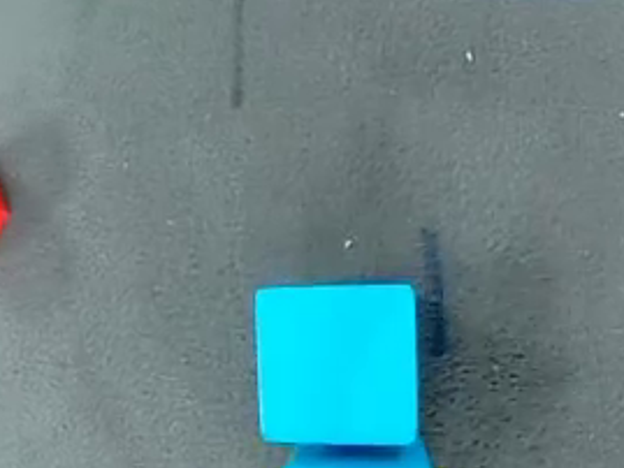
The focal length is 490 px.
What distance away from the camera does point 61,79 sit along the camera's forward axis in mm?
150

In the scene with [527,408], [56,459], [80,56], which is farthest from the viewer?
[80,56]

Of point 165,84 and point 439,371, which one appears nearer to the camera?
point 439,371

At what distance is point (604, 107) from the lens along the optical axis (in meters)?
0.11

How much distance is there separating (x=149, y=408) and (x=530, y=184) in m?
0.12

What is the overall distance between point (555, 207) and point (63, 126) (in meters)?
0.15

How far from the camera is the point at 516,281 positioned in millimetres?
110

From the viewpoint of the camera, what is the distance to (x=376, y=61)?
0.13m

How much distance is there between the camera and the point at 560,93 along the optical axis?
4.54 inches

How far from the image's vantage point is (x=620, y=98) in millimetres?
112

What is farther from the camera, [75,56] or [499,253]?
[75,56]

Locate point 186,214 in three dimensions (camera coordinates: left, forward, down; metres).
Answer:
(0.034, 0.130, -0.006)

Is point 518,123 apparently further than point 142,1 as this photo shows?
No

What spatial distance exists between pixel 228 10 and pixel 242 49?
1.7 cm

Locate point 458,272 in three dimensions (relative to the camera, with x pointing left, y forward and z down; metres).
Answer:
(-0.035, 0.114, 0.009)

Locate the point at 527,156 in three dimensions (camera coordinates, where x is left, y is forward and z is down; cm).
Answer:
(-5.3, 11.4, -2.1)

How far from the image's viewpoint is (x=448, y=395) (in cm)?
10.9

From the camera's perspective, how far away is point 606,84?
11.3cm

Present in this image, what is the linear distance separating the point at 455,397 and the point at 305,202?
61mm

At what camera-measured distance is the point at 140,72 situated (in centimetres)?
14.2

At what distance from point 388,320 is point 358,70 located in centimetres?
7.3

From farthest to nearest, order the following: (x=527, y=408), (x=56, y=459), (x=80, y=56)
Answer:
(x=80, y=56)
(x=56, y=459)
(x=527, y=408)

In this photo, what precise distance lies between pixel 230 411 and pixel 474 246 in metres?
0.07
